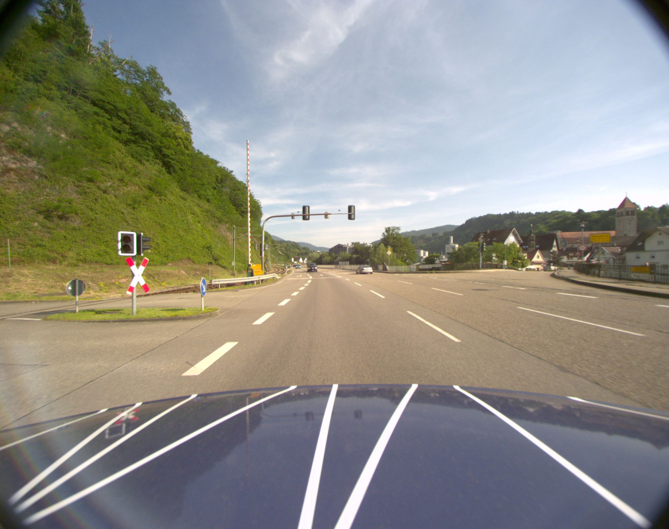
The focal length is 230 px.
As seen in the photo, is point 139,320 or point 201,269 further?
point 201,269

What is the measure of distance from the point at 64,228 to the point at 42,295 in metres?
10.8

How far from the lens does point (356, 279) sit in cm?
2304

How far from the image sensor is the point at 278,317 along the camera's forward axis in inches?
302

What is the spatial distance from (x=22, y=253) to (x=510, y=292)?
1210 inches

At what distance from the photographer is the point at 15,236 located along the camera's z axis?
56.1 feet

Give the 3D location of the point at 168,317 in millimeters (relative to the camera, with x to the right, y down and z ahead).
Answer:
(-5416, 1633, 7622)

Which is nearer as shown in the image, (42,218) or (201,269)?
(42,218)

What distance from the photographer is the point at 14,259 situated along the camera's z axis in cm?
1575

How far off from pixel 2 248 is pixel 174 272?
10.7m

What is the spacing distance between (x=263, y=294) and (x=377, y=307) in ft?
27.0

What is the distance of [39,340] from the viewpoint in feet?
19.7

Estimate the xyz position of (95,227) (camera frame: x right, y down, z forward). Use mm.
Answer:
(-23226, -3828, 22725)

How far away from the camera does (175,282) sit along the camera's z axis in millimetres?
23433

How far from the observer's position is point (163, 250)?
28.4 meters

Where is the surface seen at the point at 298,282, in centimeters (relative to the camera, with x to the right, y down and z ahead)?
(-363, 146, 2270)

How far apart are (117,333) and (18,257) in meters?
18.5

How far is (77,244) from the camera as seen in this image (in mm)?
19784

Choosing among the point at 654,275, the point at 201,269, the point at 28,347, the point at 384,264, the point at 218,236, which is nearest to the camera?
the point at 28,347

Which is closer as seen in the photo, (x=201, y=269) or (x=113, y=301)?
(x=113, y=301)

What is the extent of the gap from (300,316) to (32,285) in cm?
1773

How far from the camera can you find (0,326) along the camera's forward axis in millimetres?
7518

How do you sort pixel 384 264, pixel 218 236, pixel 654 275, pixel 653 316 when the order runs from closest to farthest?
pixel 653 316
pixel 654 275
pixel 384 264
pixel 218 236
